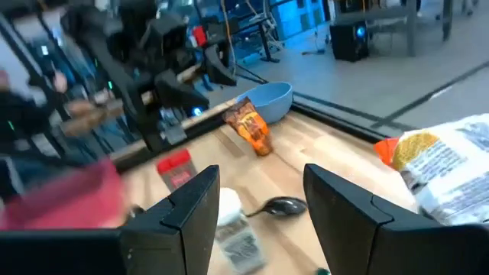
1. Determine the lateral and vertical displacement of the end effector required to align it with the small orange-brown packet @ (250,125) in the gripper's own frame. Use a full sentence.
The alignment correction needed for the small orange-brown packet @ (250,125) in the gripper's own frame is 0.4 cm right and 10.7 cm down.
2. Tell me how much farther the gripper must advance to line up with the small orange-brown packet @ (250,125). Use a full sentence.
Measured along the approach axis, the fingertips are short of the small orange-brown packet @ (250,125) by 39.4 cm.
